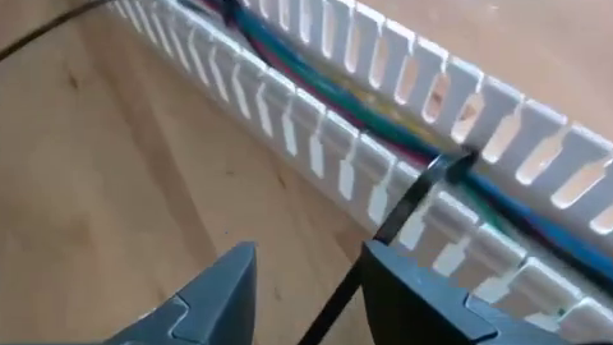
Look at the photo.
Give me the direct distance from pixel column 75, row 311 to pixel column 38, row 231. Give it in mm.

about 42 mm

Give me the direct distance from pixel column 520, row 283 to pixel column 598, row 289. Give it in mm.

about 55 mm

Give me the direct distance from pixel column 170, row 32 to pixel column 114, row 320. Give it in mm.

about 127 mm

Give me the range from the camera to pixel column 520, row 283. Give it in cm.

about 11.6 cm

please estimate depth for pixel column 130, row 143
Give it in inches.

about 7.5 in

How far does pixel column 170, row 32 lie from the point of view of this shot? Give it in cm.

about 18.9 cm

